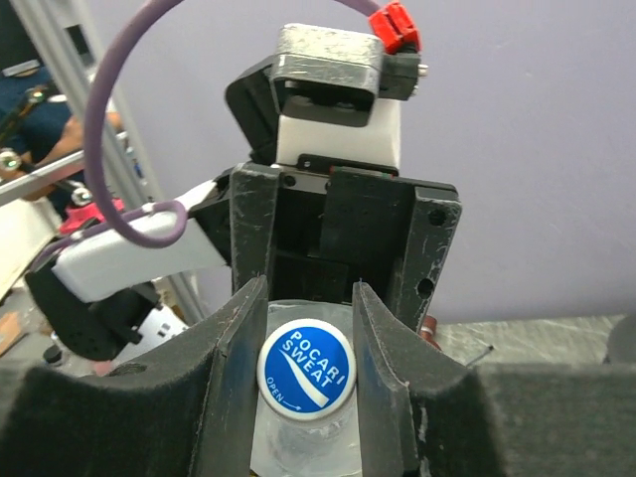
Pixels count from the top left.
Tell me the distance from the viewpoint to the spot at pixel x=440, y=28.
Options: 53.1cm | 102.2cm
53.1cm
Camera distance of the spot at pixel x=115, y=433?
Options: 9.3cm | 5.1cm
5.1cm
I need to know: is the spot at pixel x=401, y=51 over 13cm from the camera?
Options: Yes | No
Yes
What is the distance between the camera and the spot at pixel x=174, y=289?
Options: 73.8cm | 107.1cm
73.8cm
